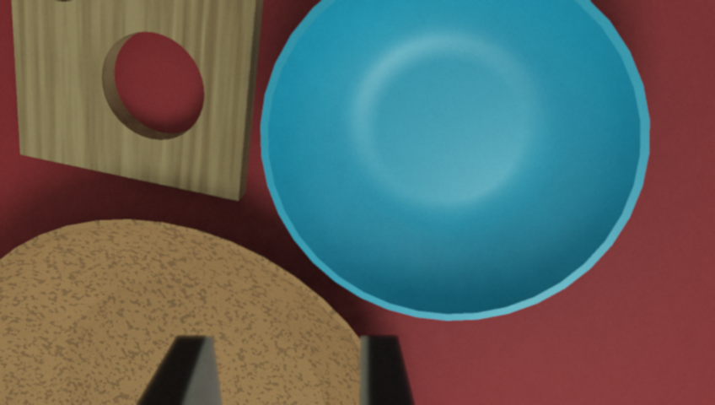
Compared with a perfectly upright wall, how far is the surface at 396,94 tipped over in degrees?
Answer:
90
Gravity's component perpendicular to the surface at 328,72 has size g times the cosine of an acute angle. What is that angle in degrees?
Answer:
43
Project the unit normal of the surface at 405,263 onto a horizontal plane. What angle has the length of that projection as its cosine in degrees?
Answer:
45
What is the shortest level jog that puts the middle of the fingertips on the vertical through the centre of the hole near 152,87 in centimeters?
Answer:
10.6
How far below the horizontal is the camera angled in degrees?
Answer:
66
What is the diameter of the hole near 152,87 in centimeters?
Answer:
4.6
